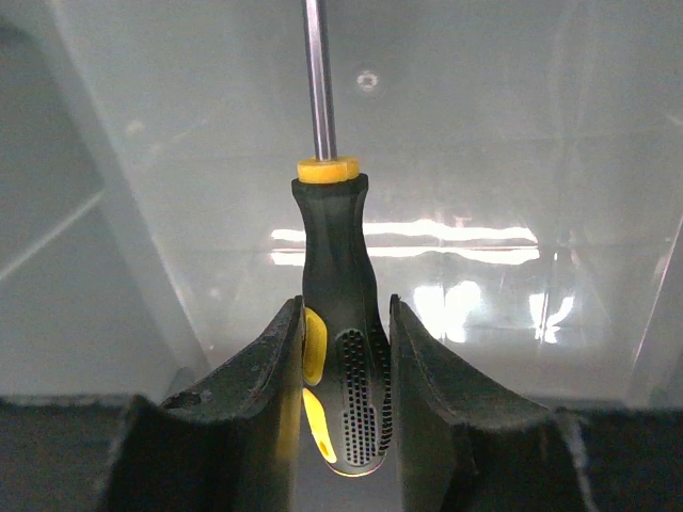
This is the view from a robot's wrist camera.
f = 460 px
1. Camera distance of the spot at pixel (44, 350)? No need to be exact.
19 cm
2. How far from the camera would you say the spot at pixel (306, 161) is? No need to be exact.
12 cm
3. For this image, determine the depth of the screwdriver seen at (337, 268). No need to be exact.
12 cm
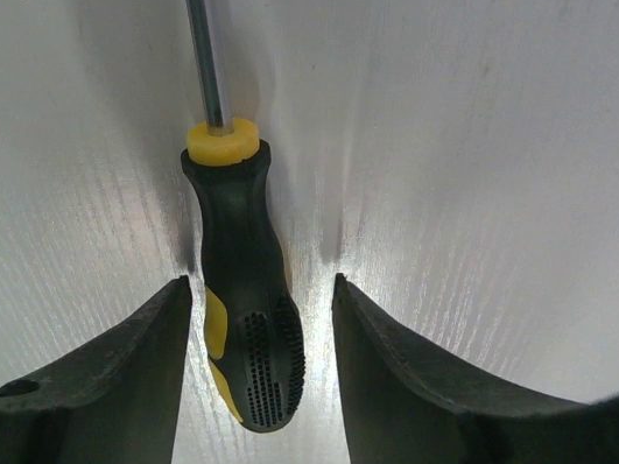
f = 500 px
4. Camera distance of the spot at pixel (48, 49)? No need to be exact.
11 cm
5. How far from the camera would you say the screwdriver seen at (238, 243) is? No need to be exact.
12 cm
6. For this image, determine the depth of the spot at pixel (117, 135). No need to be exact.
12 cm
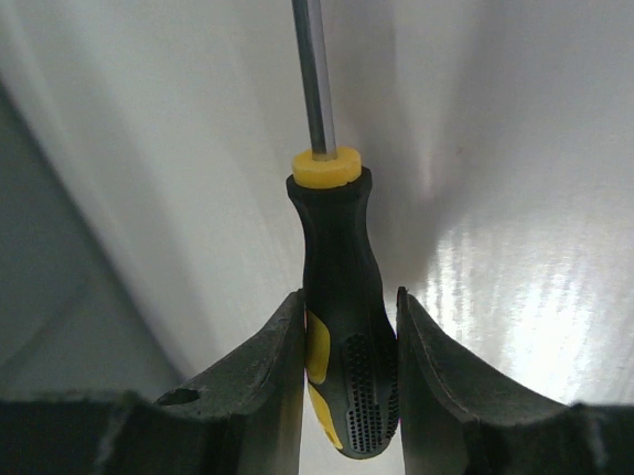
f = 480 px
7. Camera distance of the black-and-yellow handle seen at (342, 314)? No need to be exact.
13 cm
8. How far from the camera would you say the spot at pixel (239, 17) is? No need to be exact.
12 cm
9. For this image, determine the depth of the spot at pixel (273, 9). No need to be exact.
11 cm
